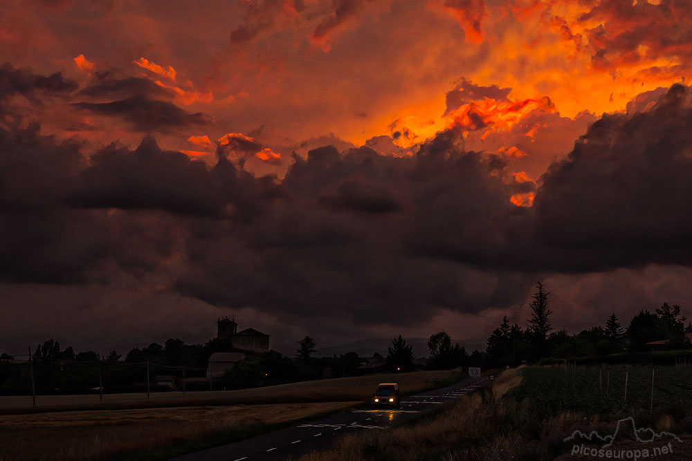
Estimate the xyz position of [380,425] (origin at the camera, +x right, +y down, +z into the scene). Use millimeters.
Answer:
(2028, 11323, 39000)

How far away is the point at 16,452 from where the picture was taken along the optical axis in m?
34.4

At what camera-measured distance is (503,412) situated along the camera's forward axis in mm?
28172

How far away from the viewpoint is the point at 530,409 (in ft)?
95.5

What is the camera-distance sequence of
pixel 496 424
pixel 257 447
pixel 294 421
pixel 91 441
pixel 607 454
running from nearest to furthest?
pixel 607 454
pixel 496 424
pixel 257 447
pixel 91 441
pixel 294 421

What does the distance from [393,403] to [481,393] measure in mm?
20642

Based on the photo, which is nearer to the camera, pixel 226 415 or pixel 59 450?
pixel 59 450

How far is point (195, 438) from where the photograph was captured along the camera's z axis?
116ft

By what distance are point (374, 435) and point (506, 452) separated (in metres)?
11.4

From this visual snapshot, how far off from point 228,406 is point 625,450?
209ft

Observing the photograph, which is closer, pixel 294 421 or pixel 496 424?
pixel 496 424

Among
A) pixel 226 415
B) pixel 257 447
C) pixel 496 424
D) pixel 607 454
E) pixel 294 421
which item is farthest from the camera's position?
pixel 226 415

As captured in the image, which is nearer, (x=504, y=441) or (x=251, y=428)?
(x=504, y=441)

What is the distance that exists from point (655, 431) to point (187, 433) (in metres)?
24.5

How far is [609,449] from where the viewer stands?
62.2 ft

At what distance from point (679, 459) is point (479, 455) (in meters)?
5.48

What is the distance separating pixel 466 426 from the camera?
2819 cm

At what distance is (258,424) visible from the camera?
142 ft

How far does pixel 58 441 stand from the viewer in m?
39.6

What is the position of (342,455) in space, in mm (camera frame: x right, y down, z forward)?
(-136, 8071, 24047)

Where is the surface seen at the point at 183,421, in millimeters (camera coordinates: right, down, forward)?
(-12720, 15025, 52688)

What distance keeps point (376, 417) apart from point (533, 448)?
88.7ft

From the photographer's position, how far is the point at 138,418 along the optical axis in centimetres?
6197
